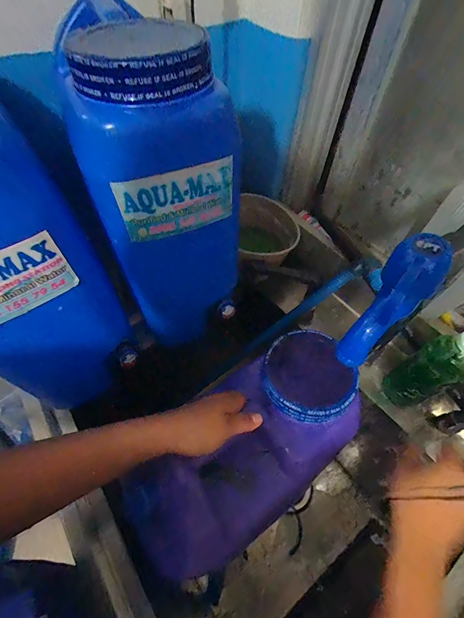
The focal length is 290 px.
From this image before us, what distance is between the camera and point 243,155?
605 millimetres

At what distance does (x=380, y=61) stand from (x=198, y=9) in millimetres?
293

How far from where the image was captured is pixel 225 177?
30.9 cm

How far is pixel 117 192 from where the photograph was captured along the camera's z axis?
27.4 centimetres

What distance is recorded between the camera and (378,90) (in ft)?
1.622

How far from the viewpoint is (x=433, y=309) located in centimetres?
44.9

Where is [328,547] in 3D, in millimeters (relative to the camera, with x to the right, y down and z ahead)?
(213, 528, 657)

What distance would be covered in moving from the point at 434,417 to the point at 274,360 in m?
0.288

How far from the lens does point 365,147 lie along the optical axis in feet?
1.829

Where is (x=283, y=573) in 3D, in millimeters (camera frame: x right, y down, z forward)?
(112, 576, 646)

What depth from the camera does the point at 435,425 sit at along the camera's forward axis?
1.499 feet

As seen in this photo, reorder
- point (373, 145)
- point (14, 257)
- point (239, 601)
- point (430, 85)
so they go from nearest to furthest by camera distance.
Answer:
point (14, 257) → point (430, 85) → point (373, 145) → point (239, 601)

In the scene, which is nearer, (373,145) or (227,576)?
(373,145)

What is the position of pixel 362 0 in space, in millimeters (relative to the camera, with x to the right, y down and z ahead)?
(201, -476, 446)

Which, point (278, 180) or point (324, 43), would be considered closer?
point (324, 43)

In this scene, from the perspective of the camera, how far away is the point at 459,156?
45.8cm

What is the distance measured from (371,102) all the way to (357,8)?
0.426 ft

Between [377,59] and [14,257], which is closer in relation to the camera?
[14,257]

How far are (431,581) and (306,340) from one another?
0.260 m

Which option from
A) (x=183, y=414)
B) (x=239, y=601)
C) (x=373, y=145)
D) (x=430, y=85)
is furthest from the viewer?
(x=239, y=601)

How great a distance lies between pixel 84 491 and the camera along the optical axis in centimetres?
30.2

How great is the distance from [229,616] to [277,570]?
126 mm

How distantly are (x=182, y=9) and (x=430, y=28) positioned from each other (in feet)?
1.187
